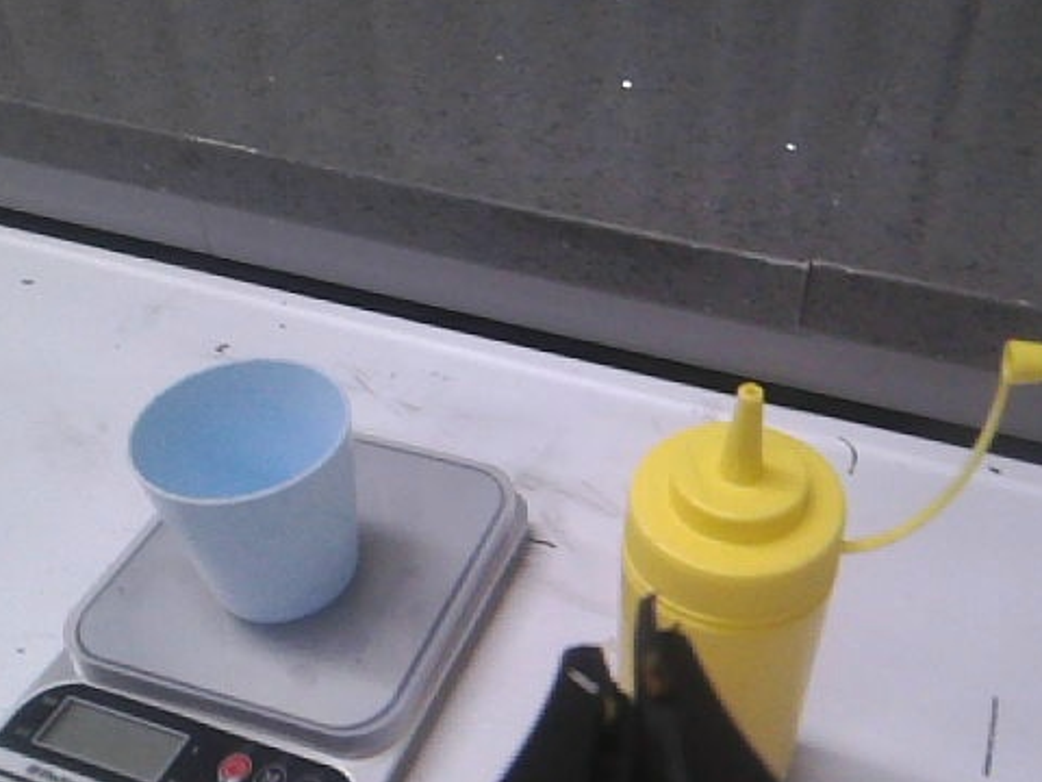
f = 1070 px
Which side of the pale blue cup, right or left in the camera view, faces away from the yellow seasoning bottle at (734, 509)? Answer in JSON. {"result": "left"}
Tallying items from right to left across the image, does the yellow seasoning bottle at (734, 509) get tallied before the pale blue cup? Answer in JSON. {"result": "yes"}
